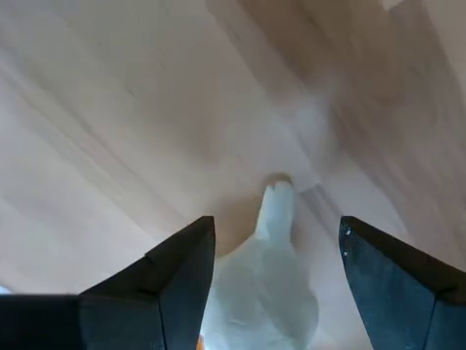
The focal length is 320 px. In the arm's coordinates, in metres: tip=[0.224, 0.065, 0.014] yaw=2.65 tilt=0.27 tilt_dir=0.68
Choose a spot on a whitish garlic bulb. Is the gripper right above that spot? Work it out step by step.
Whitish garlic bulb: pixel (265, 282)
Where the gripper would land: (283, 189)
Error right in the picture ≈ -0.005 m
Error up in the picture ≈ -0.032 m
Picture right, in the arm's axes = (cos(yaw), sin(yaw)) = (cos(2.65), sin(2.65)) = (-0.882, 0.472)
Picture up, in the arm's axes = (-sin(yaw), cos(yaw)) = (-0.472, -0.882)
Move = error right × picture right + error up × picture up = -0.005 × (-0.882, 0.472) + (-0.032) × (-0.472, -0.882) = (0.020, 0.026) m
Goal = tip + move = (0.224, 0.065) + (0.020, 0.026) = (0.244, 0.091) m
Length of the move = √(0.020² + 0.026²) = 0.033 m
Lined up (within 0.02 m)? 0.033 ≥ 0.02, so no
